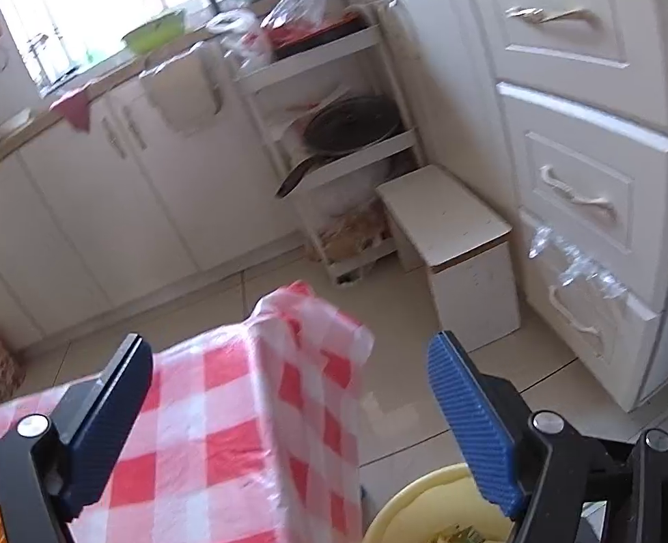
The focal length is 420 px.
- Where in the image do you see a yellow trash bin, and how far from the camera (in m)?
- column 393, row 525, 0.40 m
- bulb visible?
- no
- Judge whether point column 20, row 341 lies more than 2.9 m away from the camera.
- no
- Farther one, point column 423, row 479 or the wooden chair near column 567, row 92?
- I don't see the wooden chair anywhere in the frame.
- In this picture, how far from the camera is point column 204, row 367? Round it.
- approximately 0.43 m
